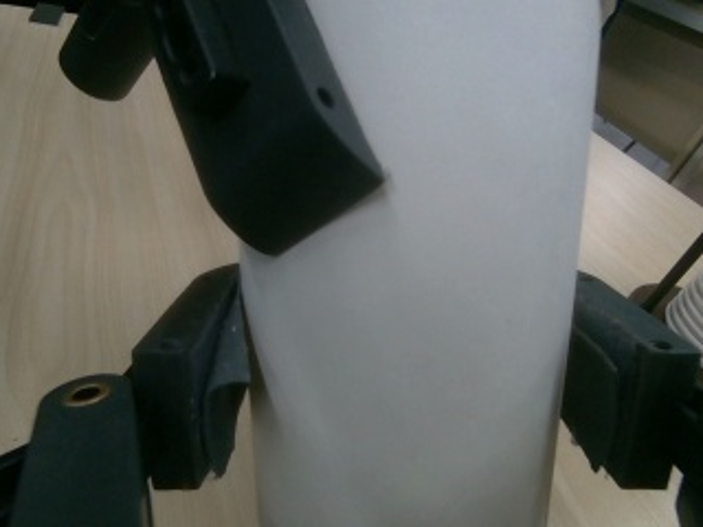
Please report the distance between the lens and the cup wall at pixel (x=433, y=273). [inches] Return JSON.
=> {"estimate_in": 2.5}
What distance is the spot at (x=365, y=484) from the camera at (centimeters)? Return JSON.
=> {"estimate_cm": 7.0}
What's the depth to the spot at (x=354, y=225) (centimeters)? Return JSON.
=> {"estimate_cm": 6.3}
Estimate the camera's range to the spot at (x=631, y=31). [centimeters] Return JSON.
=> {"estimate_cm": 153.8}
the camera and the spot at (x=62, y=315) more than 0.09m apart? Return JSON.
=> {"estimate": true}
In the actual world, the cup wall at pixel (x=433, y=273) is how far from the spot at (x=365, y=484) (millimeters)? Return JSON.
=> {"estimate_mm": 33}
